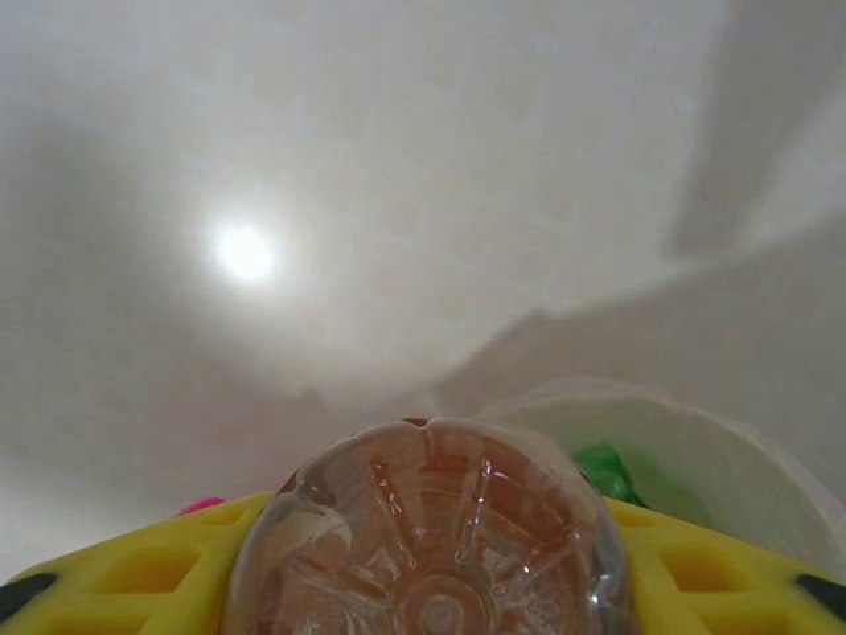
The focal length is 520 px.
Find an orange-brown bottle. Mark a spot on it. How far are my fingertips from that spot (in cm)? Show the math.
Where the fingertips would meet: pixel (426, 522), depth ≈ 9.3 cm
Orange-brown bottle: pixel (439, 525), depth ≈ 7.4 cm
Forward = object depth - fingertip depth = 7.4 - 9.3 = -1.9 cm
Right of the fingertips ≈ 0.2 cm
Down from the fingertips ≈ -0.7 cm
Straight-line distance = sqrt(forward^2 + right^2 + down^2) = sqrt((-1.9)^2 + 0.2^2 + (-0.7)^2) = 2.0 cm
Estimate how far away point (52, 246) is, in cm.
37.2
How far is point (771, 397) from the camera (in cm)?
39.4
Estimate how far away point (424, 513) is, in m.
0.074
